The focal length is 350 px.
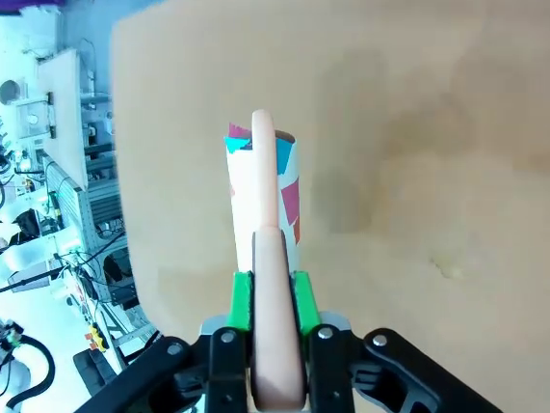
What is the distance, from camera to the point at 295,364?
0.106m

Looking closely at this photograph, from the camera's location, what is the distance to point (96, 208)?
150.7 cm

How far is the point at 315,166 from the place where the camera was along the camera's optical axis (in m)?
0.294

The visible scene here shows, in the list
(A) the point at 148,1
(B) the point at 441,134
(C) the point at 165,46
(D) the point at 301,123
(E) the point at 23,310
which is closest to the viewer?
(B) the point at 441,134

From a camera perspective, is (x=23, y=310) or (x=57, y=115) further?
(x=23, y=310)

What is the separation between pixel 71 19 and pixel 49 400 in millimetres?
4059

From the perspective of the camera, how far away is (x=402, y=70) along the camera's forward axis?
0.220 metres

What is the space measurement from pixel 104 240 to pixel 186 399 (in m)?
1.594

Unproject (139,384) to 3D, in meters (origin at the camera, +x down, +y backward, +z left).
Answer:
(0.053, -0.090, 0.041)

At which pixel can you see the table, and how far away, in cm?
(454,114), 20.2 cm

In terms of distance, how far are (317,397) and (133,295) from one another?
178.1 cm

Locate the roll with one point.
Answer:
[261,196]

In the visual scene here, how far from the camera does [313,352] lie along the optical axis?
0.103 metres

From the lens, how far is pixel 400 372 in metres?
0.094

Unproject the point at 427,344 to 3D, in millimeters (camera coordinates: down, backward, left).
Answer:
(114, -255, -126)

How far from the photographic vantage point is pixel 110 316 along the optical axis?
1.816m

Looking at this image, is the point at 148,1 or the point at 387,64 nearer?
the point at 387,64

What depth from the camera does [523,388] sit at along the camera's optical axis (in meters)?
0.197

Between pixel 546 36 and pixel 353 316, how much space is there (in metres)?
0.272
